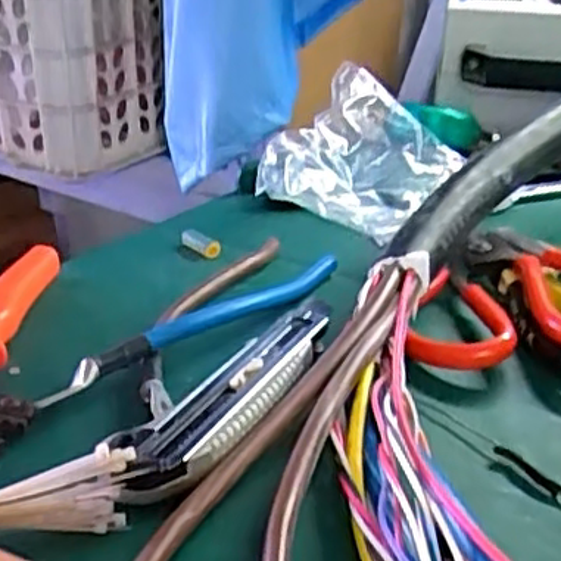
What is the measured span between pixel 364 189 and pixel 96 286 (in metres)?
0.213

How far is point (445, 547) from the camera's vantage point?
11.18 inches

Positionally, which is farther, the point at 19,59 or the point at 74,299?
the point at 19,59

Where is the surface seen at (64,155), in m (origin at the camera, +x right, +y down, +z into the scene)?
(-0.234, -0.133, 0.963)

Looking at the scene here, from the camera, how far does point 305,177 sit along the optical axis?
1.932ft

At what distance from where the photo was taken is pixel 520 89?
0.682 metres

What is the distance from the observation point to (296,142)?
0.609m

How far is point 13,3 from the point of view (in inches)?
35.27

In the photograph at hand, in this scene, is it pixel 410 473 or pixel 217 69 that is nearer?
pixel 410 473

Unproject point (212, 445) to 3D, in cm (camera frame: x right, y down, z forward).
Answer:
(-2.6, 6.4, 33.3)

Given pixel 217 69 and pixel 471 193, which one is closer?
pixel 471 193

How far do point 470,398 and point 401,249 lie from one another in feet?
0.318

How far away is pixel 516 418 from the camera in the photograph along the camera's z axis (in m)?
0.387

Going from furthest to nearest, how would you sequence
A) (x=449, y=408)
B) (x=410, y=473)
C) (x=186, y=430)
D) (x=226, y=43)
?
(x=226, y=43) → (x=449, y=408) → (x=186, y=430) → (x=410, y=473)

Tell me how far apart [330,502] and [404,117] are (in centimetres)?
39.2

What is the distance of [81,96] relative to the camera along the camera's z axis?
0.930 metres

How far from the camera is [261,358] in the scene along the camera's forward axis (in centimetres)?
39.2

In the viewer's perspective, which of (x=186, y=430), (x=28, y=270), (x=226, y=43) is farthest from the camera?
(x=226, y=43)

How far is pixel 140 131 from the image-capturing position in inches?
40.33

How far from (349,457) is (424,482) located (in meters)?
0.042

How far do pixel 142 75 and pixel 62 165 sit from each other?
0.140 meters

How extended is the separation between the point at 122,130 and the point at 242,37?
0.317 metres

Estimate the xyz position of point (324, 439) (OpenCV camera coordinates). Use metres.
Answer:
(0.017, 0.063, 0.341)
